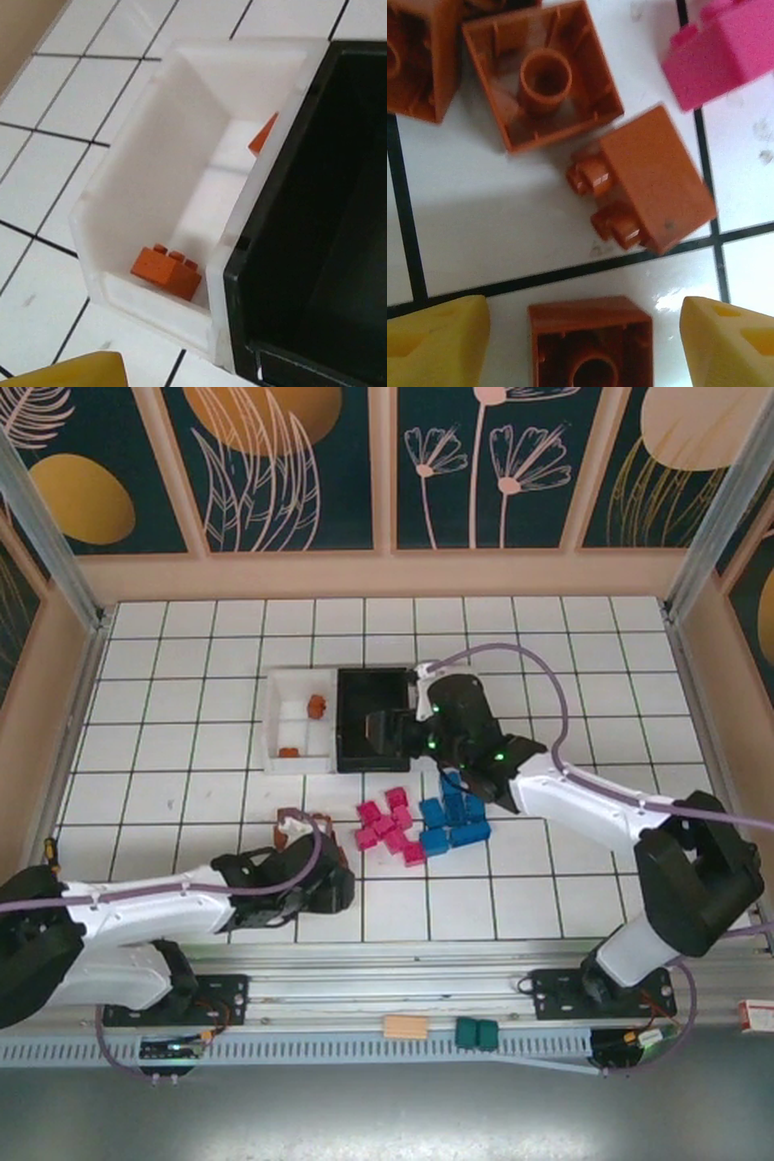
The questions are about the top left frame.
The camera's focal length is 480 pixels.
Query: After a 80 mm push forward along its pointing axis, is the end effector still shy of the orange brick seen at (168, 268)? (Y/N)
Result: Y
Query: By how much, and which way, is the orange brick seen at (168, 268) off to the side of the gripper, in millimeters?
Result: left: 59
